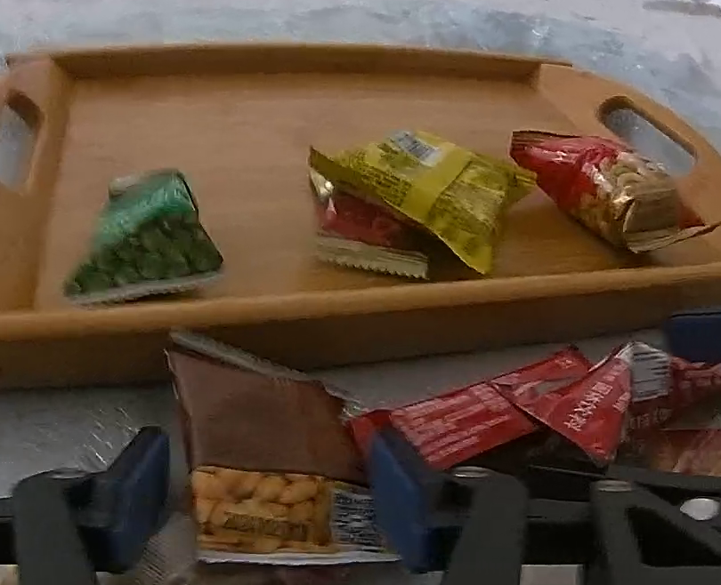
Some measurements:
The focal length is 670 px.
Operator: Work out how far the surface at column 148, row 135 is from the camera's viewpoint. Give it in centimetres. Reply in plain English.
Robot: Seen from the camera, the surface at column 148, row 135 lies at a depth of 30.5 cm.
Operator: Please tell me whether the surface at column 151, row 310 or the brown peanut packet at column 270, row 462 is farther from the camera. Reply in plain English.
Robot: Of the pair the surface at column 151, row 310 and the brown peanut packet at column 270, row 462, the one farther out is the surface at column 151, row 310.
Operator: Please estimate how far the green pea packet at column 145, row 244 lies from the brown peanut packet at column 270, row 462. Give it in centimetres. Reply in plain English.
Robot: A string stretched from the green pea packet at column 145, row 244 to the brown peanut packet at column 270, row 462 would measure 9.3 cm.
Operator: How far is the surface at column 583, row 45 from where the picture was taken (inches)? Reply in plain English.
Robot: The surface at column 583, row 45 is at a depth of 18.5 in.
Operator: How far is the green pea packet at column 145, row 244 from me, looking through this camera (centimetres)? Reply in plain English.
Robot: The z-distance from the camera to the green pea packet at column 145, row 244 is 20.2 cm.
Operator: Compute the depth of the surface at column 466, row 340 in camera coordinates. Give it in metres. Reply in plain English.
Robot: The camera sees the surface at column 466, row 340 at a depth of 0.214 m.
